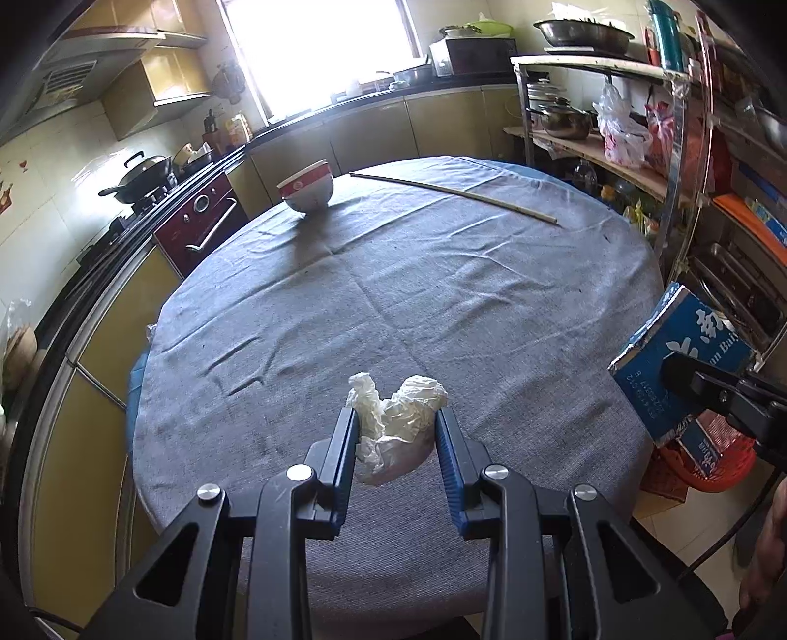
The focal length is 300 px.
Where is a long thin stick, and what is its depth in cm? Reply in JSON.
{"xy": [400, 180], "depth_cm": 58.5}
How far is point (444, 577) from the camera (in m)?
0.154
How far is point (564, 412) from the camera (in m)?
0.207
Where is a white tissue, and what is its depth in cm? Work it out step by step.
Position in the image: (397, 425)
Endpoints: (391, 480), (397, 390)
Size in pixels = √((397 − 391)² + (480 − 390)²) = 90 px
True size ≈ 3.4 cm
Depth = focal length × true size / size in pixels = 300 × 3.4 / 90 = 11.3 cm
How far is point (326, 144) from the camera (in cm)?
129.6
